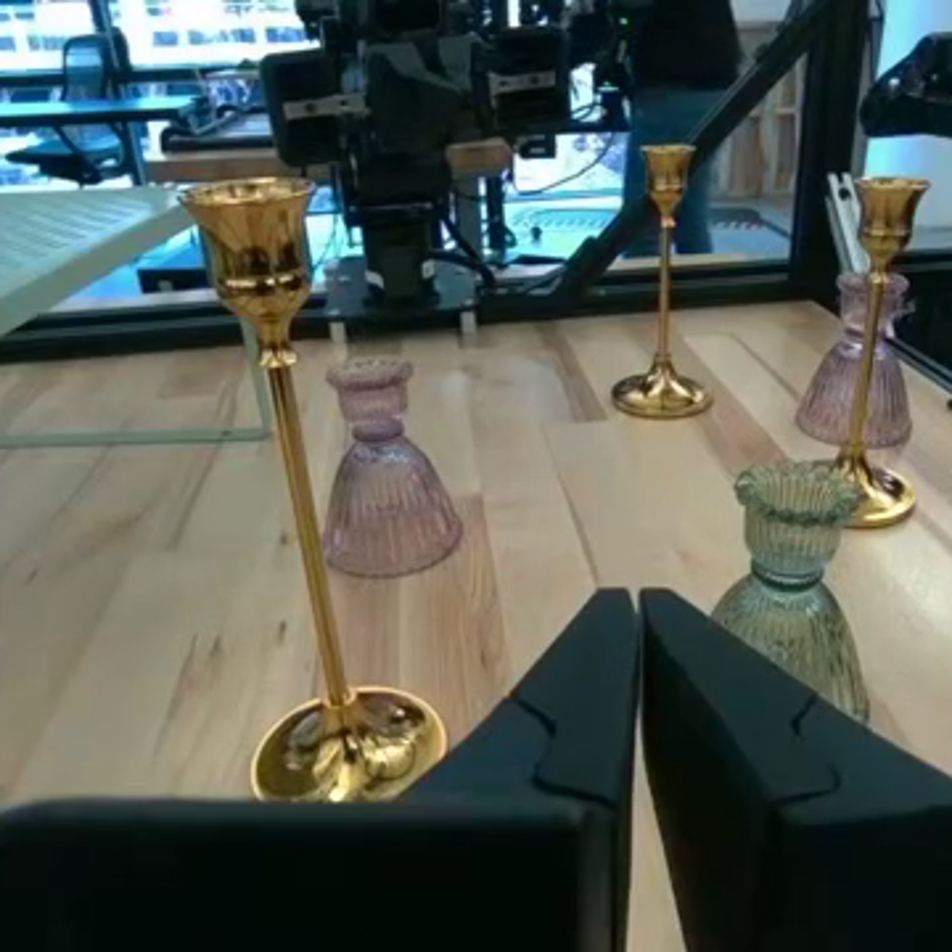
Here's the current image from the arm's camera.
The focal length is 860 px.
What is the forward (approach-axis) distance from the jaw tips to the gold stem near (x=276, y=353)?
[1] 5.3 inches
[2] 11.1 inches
[1] 5.3 inches

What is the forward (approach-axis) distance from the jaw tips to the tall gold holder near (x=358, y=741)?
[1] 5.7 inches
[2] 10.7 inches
[1] 5.7 inches

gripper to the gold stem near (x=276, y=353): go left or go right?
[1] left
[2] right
[1] left

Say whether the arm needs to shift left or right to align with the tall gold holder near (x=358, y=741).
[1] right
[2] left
[2] left

